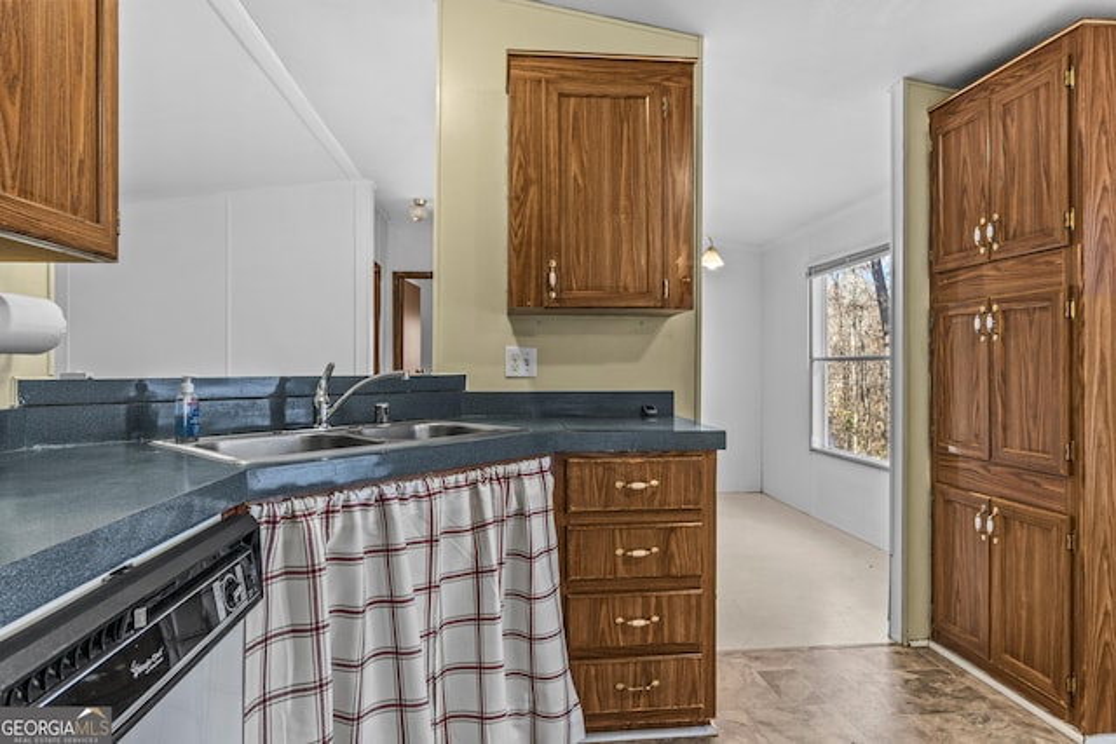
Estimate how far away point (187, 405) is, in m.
1.764
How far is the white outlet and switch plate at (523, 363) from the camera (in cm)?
261.9
